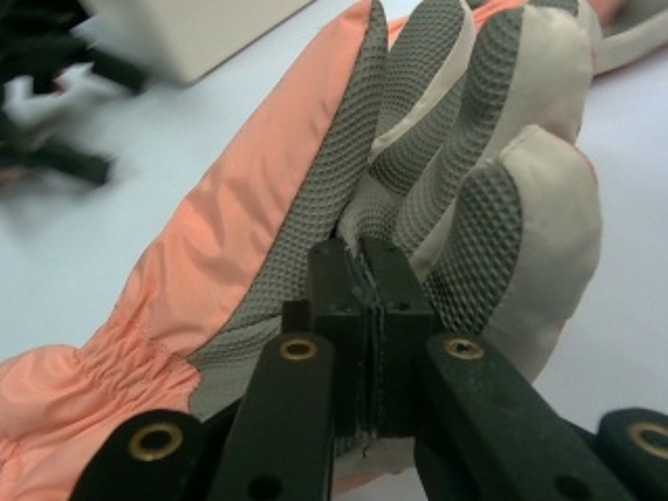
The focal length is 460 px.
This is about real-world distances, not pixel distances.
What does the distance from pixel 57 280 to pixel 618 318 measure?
27.6cm

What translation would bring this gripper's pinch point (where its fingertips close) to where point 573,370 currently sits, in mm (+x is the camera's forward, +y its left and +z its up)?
(57, -84, -37)

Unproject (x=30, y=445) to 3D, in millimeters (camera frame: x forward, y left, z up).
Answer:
(165, 115, -74)

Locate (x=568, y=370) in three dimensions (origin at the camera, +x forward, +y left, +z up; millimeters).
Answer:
(170, -86, -44)

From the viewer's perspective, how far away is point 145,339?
0.167m

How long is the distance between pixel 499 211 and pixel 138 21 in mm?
318

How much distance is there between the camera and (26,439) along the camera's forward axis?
16.5cm

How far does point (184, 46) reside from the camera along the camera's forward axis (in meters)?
0.311

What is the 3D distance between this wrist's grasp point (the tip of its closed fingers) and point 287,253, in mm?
27

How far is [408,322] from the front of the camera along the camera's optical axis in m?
0.076

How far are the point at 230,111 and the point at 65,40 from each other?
0.411ft

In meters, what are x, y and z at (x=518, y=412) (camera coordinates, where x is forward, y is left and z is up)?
(0.058, -0.023, -0.020)

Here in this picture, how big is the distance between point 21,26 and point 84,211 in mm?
131

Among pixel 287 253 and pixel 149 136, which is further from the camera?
pixel 149 136

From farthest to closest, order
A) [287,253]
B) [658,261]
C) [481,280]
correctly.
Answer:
[658,261], [287,253], [481,280]

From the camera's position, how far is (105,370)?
0.167m

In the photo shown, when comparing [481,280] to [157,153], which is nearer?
[481,280]

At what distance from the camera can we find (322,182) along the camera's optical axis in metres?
0.124

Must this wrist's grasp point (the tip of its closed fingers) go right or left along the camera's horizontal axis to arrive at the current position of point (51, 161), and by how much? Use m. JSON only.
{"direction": "left", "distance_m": 0.173}

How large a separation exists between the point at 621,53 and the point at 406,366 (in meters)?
0.229

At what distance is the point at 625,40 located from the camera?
22.5 cm

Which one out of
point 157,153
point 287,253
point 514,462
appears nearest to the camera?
point 514,462

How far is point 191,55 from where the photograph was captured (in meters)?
0.317

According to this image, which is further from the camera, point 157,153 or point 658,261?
point 157,153

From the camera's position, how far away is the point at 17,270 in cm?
26.2

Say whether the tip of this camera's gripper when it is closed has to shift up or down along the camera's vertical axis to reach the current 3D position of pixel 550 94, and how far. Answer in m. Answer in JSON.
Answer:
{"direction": "up", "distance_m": 0.035}

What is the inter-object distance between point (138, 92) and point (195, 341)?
10.02 inches
